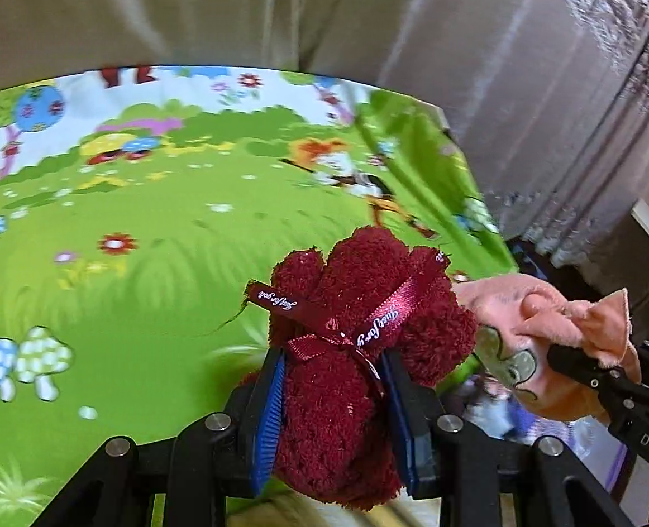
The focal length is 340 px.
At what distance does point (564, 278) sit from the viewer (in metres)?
1.65

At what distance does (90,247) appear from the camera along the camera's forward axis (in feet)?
0.94

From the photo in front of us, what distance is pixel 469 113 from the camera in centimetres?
73.7

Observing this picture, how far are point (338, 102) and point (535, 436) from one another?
661 mm

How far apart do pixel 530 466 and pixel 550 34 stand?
0.93m

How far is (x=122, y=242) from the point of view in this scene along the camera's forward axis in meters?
0.30

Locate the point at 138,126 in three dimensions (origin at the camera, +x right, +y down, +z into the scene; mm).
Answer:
(-293, -216, 455)

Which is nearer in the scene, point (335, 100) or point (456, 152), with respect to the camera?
point (456, 152)

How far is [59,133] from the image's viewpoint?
1.290 feet

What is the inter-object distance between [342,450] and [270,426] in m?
0.03

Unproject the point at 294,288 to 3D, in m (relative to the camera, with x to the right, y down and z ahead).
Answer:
(-0.012, 0.010, 0.139)

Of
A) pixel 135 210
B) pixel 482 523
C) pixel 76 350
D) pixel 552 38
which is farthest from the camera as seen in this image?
pixel 552 38

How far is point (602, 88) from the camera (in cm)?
74.9

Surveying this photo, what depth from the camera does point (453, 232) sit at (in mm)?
470

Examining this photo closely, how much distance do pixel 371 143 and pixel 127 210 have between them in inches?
16.15

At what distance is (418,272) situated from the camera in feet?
0.44

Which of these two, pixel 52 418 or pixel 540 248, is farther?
pixel 540 248

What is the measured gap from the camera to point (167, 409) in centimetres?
21.9

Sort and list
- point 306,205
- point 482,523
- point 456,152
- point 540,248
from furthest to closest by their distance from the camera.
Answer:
point 540,248, point 456,152, point 306,205, point 482,523

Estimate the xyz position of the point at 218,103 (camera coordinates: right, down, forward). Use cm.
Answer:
(-18.8, -28.2, 54.2)

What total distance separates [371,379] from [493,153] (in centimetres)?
96.2

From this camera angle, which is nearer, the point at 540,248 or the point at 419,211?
the point at 419,211

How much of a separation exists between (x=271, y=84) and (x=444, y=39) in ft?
1.19
